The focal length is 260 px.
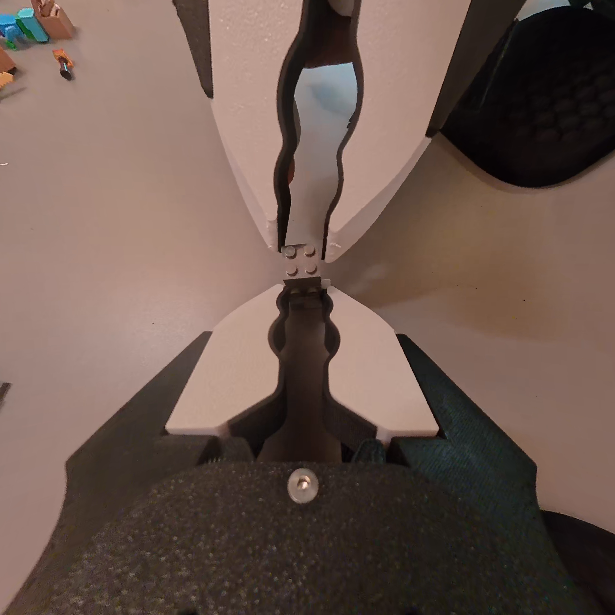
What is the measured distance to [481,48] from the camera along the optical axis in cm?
6.6

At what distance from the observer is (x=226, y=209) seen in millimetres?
172

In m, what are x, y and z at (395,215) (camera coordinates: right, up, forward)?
(0.059, 0.062, 0.172)

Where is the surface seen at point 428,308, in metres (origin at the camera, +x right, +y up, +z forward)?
(0.072, -0.001, 0.153)

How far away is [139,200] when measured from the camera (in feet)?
0.57

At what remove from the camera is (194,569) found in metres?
0.04

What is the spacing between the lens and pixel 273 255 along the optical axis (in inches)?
6.38

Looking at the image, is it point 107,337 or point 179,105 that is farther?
point 179,105

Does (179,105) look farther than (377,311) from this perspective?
Yes

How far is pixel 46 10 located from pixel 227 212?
23.7 centimetres

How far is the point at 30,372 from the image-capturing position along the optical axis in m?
0.14

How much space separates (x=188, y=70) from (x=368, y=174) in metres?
0.23

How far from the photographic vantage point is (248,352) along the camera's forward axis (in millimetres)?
85

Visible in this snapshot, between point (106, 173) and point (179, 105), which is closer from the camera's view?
point (106, 173)

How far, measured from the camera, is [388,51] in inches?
2.71

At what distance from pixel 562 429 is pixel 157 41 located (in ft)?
1.31

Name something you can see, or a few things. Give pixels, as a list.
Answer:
- black mesh cushion (539, 100)

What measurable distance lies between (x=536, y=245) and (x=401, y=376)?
16.2 cm
